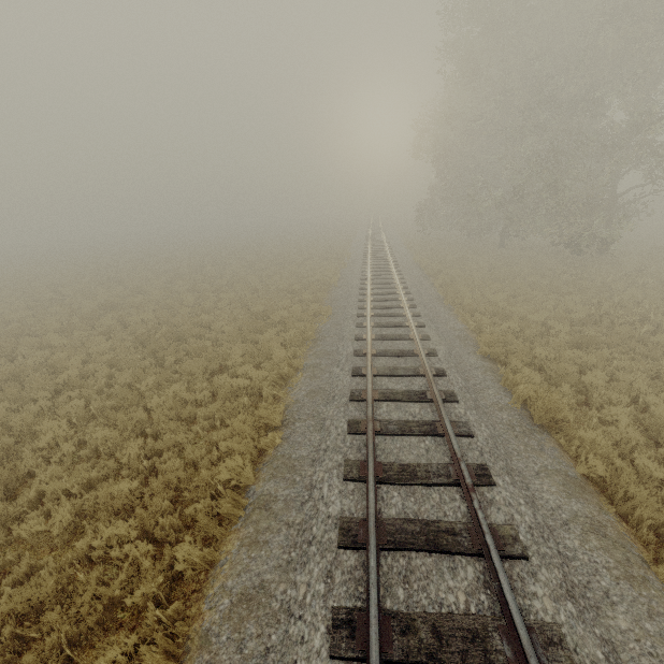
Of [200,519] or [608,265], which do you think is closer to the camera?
[200,519]

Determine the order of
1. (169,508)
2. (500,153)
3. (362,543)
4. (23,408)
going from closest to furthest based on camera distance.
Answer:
(362,543), (169,508), (23,408), (500,153)

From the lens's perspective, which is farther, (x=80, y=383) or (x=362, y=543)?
(x=80, y=383)

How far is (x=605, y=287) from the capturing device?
649 inches

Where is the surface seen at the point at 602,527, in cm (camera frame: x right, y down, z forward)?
(399, 288, 510)

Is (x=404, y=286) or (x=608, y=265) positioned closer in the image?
(x=404, y=286)

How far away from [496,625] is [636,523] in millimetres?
3567

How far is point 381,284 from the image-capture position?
18.6 metres

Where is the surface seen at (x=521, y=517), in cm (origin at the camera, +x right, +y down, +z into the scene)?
(281, 274, 510)

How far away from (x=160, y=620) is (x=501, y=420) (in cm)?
690

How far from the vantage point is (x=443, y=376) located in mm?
9021

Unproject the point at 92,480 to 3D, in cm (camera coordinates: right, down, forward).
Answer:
(-479, 298, 682)

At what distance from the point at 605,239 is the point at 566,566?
2168 cm

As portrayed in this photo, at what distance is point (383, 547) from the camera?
15.4ft

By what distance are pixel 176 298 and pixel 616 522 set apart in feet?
65.2

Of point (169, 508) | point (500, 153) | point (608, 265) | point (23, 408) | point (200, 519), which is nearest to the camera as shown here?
point (200, 519)

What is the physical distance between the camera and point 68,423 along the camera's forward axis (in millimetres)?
8618

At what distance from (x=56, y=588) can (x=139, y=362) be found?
7.41 metres

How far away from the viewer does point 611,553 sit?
185 inches

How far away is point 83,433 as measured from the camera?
8.33 meters

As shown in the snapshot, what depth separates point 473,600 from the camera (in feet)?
13.4
